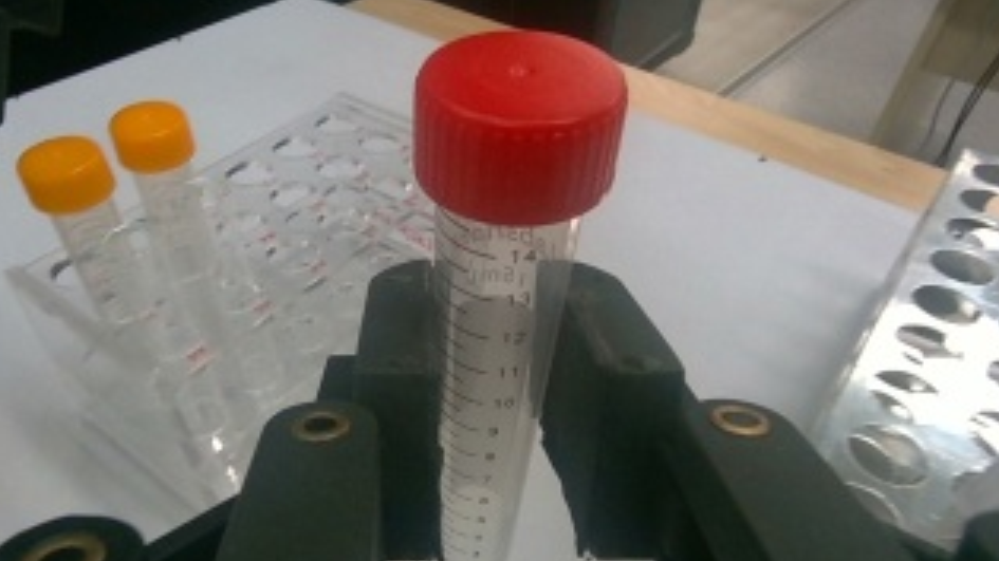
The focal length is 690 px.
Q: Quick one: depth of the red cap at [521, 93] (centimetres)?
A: approximately 5.9 centimetres
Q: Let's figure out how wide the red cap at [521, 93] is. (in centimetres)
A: approximately 1.8 centimetres
